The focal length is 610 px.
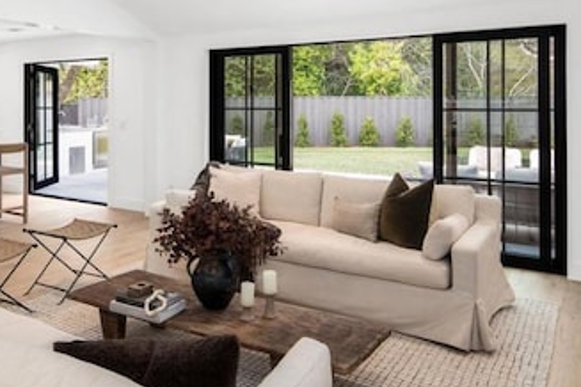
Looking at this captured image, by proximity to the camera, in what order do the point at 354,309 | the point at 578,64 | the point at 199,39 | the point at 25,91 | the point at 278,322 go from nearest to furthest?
1. the point at 278,322
2. the point at 354,309
3. the point at 578,64
4. the point at 199,39
5. the point at 25,91

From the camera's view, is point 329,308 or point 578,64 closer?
point 329,308

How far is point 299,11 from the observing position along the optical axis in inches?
243

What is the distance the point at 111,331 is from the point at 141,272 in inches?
21.9

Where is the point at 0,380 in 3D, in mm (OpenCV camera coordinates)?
(-578, 377, 1153)

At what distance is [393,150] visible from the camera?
485 inches

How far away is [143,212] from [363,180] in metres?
3.92

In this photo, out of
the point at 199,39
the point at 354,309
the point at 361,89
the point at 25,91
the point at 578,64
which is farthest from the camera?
the point at 361,89

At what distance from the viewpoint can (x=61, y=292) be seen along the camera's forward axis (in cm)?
432

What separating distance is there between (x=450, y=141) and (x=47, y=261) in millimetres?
3717

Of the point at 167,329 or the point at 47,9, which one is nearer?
the point at 167,329

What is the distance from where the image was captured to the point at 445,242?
3792mm

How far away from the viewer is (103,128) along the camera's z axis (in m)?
12.6

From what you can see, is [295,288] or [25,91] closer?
[295,288]

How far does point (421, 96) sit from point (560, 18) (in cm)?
683

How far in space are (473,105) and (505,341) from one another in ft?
7.95

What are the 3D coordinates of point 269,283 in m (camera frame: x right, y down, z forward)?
(-0.11, 0.44, 3.03)

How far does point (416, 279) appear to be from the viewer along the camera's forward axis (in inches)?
149

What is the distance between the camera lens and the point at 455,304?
3.71 m

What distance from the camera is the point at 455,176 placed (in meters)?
5.79

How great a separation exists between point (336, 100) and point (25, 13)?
7.88 m

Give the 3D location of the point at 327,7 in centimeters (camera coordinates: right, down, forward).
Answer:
(33, -178, 603)

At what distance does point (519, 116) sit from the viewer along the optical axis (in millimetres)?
5491
